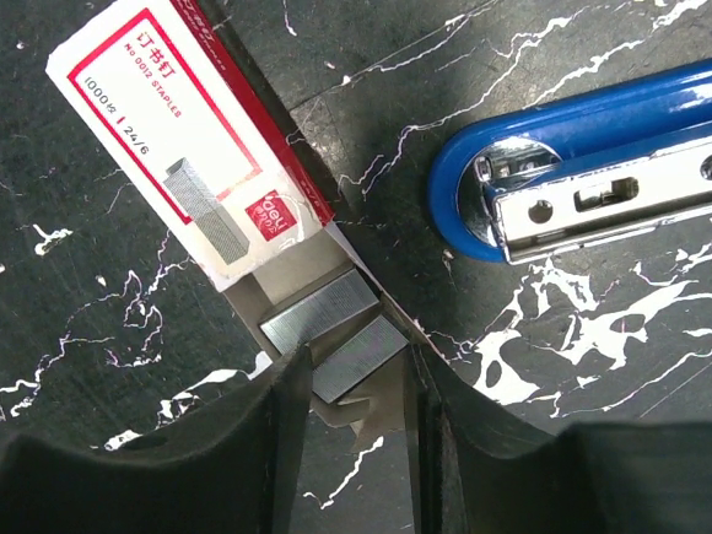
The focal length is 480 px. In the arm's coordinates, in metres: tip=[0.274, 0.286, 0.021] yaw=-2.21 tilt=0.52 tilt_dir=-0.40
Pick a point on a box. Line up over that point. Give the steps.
Box: pixel (146, 73)
Going straight down, the gripper lands at: (357, 353)
Offset right in the image ~ -0.048 m
Offset up in the image ~ 0.078 m
Image right, in the arm's axes = (cos(yaw), sin(yaw)) = (cos(-2.21), sin(-2.21)) = (-0.597, -0.803)
Image up, in the arm's axes = (-sin(yaw), cos(yaw)) = (0.803, -0.597)
Move = offset right * image right + offset up * image up = -0.048 * (-0.597, -0.803) + 0.078 * (0.803, -0.597) = (0.091, -0.008) m
Target = tip + move = (0.274, 0.286) + (0.091, -0.008) = (0.365, 0.278) m
Distance to move = sqrt(0.091**2 + (-0.008)**2) = 0.091 m
Lined up before the move (within 0.02 m)? 0.091 >= 0.02, so no
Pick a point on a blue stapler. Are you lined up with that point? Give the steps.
Blue stapler: pixel (605, 165)
Going straight down, the gripper lands at: (357, 353)
Offset right in the image ~ 0.056 m
Offset up in the image ~ 0.060 m
Image right, in the arm's axes = (cos(yaw), sin(yaw)) = (cos(-2.21), sin(-2.21)) = (-0.597, -0.803)
Image up, in the arm's axes = (-sin(yaw), cos(yaw)) = (0.803, -0.597)
Move = offset right * image right + offset up * image up = 0.056 * (-0.597, -0.803) + 0.060 * (0.803, -0.597) = (0.015, -0.081) m
Target = tip + move = (0.274, 0.286) + (0.015, -0.081) = (0.289, 0.205) m
Distance to move = sqrt(0.015**2 + (-0.081)**2) = 0.082 m
Lined up (within 0.02 m)? 0.082 >= 0.02, so no
